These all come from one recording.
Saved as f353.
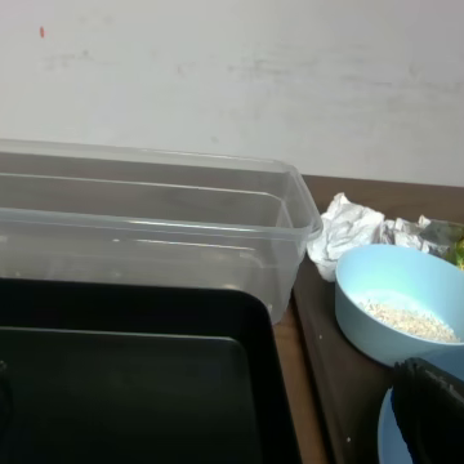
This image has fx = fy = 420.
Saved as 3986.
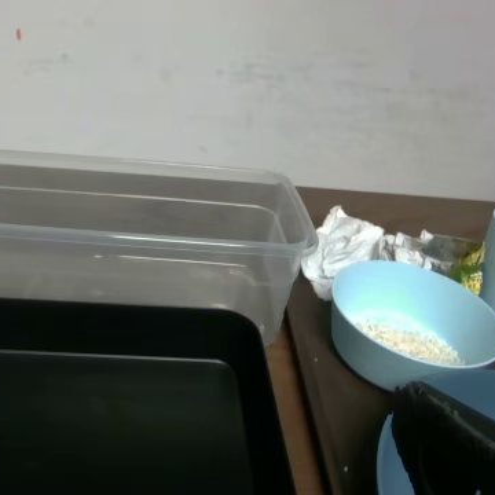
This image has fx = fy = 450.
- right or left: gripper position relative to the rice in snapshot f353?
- Left.
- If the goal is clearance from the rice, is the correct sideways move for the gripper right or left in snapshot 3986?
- Left.
